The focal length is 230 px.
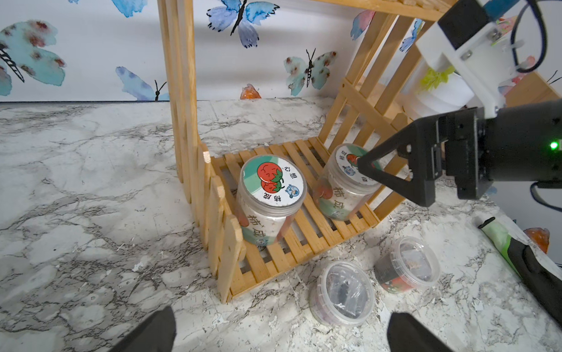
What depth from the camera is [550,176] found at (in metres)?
0.148

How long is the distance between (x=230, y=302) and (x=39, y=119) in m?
0.401

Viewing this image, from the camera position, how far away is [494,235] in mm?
472

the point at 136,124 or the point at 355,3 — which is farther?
the point at 136,124

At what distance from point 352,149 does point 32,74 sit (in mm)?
523

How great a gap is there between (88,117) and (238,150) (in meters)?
0.255

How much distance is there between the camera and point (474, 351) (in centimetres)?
32.4

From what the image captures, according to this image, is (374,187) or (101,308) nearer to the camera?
(101,308)

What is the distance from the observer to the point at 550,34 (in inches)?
20.33

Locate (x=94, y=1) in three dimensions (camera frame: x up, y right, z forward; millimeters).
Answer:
(241, -278, 359)

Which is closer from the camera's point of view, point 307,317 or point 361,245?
point 307,317

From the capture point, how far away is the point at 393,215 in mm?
448

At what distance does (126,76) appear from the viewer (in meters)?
0.437

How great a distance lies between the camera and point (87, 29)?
0.374m

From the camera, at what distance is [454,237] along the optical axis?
458mm

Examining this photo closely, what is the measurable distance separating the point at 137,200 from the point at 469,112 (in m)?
0.384

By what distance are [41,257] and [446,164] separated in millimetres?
417

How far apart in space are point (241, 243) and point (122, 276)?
200 mm

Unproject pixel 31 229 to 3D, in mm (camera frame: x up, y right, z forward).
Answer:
(-60, -299, 271)

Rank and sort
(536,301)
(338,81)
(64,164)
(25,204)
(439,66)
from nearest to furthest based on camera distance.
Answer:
(439,66) < (25,204) < (64,164) < (536,301) < (338,81)

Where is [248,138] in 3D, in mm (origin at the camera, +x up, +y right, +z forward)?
(69, -66, 472)

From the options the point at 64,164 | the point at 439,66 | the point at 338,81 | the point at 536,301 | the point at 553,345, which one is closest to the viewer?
the point at 439,66

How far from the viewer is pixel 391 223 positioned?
43.6 centimetres
